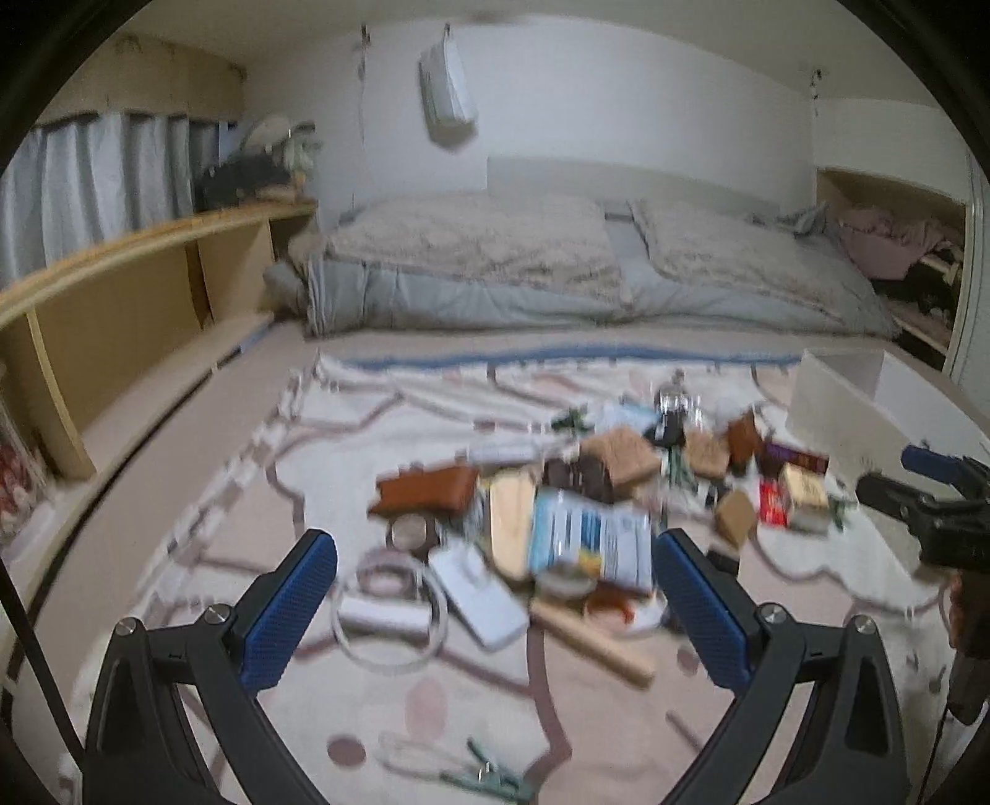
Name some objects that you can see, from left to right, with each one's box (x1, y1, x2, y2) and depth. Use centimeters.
1. brown leather case: [368, 465, 479, 518], 30.4 cm
2. wooden block: [488, 471, 536, 582], 29.0 cm
3. blue plastic packet: [528, 487, 653, 593], 25.4 cm
4. wooden block: [530, 598, 655, 687], 21.8 cm
5. brown leather case: [542, 454, 614, 505], 29.5 cm
6. wooden block: [580, 426, 662, 488], 34.9 cm
7. tape roll: [583, 586, 667, 637], 23.7 cm
8. wooden block: [685, 429, 730, 479], 36.4 cm
9. wooden block: [715, 489, 758, 549], 28.1 cm
10. red packet: [759, 479, 787, 527], 29.5 cm

